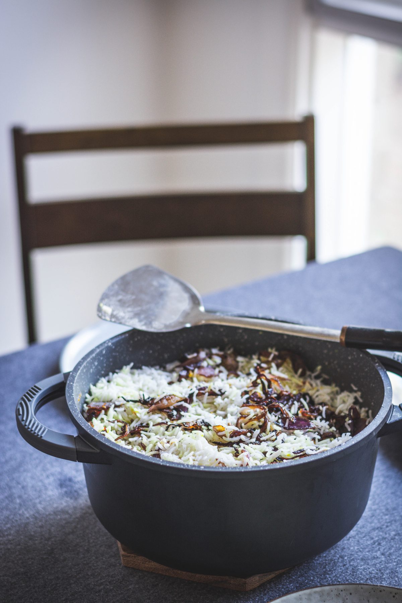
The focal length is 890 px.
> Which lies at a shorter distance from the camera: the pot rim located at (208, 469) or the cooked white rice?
The pot rim
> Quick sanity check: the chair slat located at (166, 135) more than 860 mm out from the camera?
Yes
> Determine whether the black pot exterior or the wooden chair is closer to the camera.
The black pot exterior
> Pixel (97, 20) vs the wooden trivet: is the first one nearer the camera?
No
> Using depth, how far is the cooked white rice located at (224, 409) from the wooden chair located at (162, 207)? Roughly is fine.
745 mm
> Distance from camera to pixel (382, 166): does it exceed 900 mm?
Yes
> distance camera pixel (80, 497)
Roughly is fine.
822 mm
